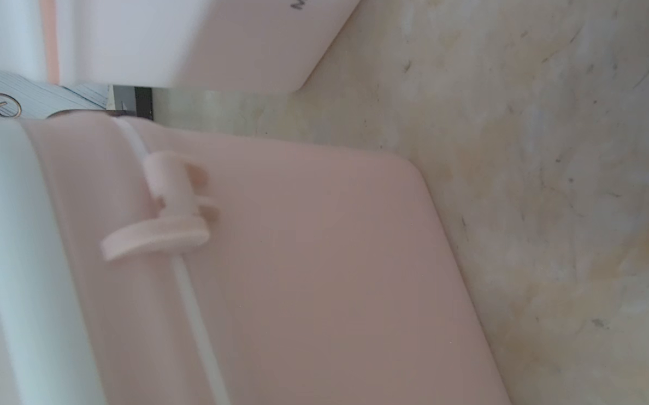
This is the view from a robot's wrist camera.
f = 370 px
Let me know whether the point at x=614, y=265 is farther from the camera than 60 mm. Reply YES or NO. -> YES
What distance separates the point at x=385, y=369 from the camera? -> Roughly 103 mm
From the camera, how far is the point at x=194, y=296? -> Roughly 85 mm
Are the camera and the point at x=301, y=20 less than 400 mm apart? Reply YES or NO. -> YES
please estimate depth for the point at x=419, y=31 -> Roughly 178 mm
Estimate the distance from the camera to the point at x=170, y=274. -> Roughly 85 mm
